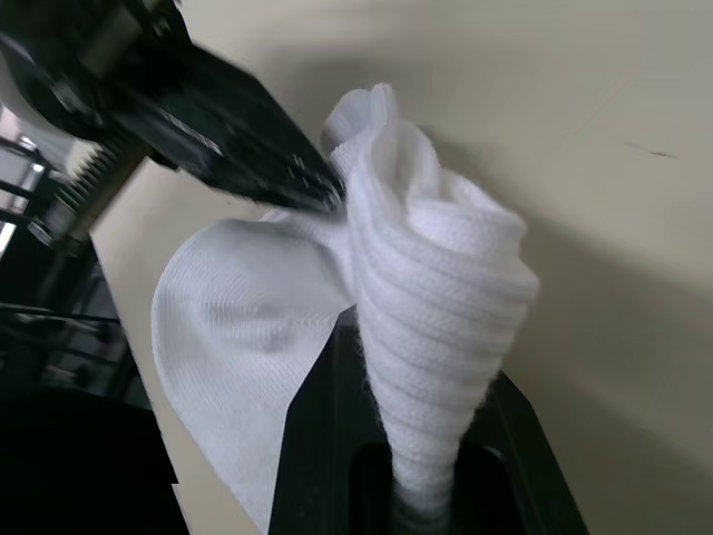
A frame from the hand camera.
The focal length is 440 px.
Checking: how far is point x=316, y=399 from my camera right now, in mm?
63 mm.

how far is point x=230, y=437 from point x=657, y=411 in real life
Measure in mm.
96 mm.

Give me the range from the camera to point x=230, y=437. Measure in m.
0.112 m.

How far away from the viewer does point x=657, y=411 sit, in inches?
3.2 in.

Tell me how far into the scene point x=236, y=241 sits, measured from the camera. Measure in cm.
12.9 cm.

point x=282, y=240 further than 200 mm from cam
No.

